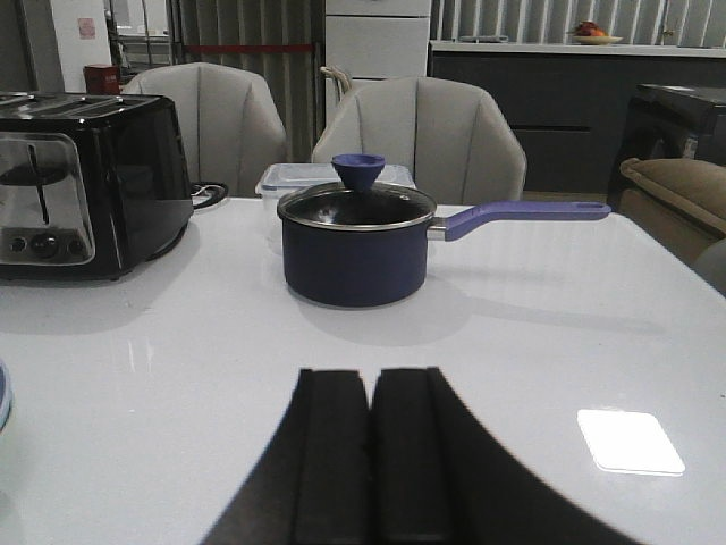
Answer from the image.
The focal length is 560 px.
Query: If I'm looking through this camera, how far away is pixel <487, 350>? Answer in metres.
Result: around 0.511 m
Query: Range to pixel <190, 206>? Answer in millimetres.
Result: around 784 mm
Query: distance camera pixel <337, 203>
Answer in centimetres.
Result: around 59.6 cm
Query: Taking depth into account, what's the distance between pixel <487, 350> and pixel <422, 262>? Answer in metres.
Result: around 0.130 m
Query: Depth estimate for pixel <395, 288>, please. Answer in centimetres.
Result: around 57.7 cm
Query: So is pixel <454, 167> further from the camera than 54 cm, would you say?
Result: yes
